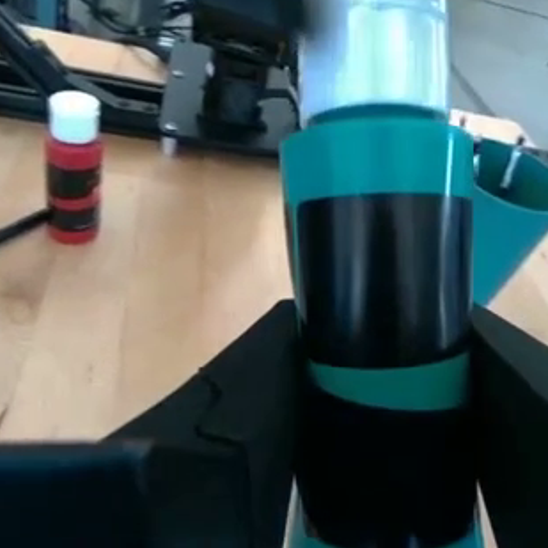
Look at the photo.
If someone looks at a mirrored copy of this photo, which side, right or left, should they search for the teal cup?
left
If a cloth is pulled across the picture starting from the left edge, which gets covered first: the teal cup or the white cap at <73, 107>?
the white cap
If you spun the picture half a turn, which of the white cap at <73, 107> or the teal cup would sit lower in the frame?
the white cap
